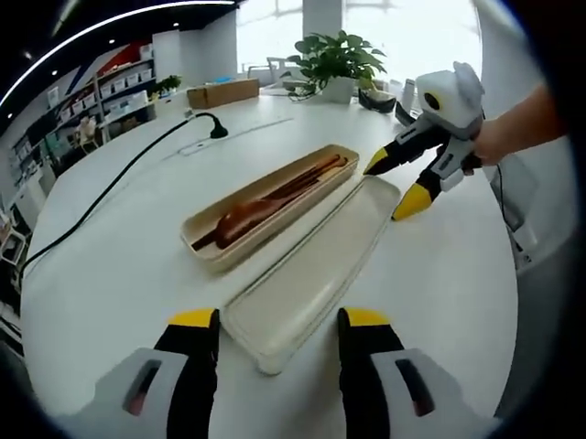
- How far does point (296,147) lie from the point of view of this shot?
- 31.2cm.
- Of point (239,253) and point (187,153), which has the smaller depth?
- Point (239,253).
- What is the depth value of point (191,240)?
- 15.0cm.
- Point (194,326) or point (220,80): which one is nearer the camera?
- Point (194,326).
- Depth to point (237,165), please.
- 26.5cm.
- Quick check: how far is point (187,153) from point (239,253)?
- 25.9cm.
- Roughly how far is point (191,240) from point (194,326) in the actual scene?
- 8.5cm.
